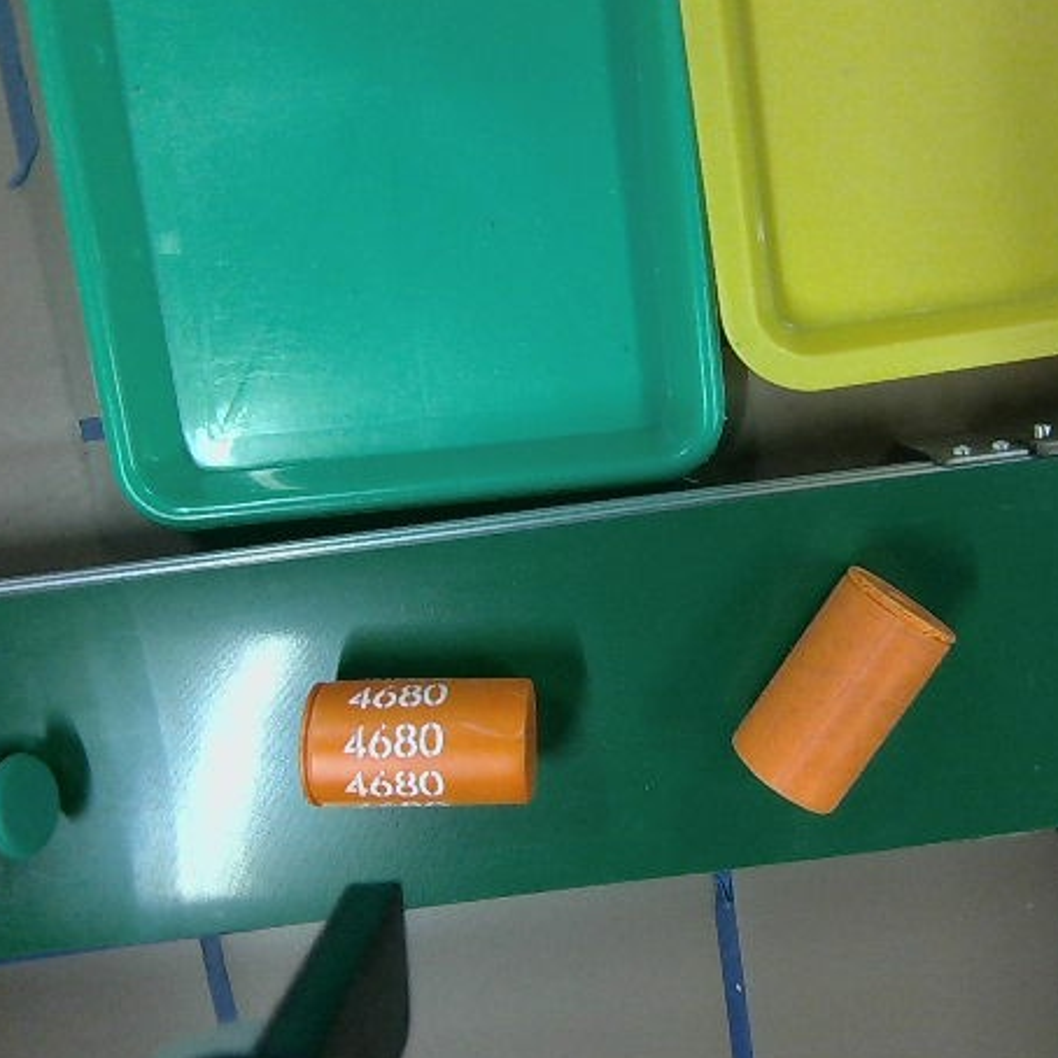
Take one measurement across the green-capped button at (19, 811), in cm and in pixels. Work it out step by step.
True size ≈ 3.9 cm
Endpoints: (19, 753), (19, 858)
Size in pixels = 858 - 753 = 105 px
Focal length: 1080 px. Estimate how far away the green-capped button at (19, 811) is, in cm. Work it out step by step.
Distance = focal length * true size / size in pixels = 1080 * 3.9 / 105 = 40.1 cm
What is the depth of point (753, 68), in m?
0.44
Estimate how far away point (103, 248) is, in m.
0.43
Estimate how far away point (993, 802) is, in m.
0.43
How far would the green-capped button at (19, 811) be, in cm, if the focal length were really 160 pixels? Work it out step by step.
Distance = focal length * true size / size in pixels = 160 * 3.9 / 105 = 5.9 cm
